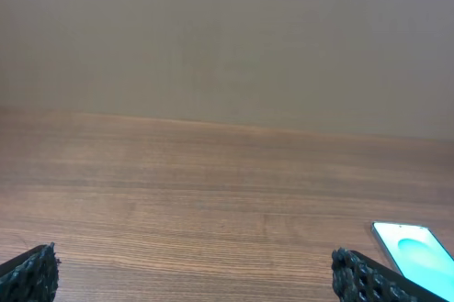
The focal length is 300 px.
Operator: Does the phone lie on the left-hand or right-hand side of the gripper?
Robot: right
Operator: What distance along the pointing axis separates the jaws from the phone in cm? Digits only.
Robot: 17
Operator: In the wrist cam view, is the phone up or down from where the gripper points, and by how much in cm?
Robot: down: 17
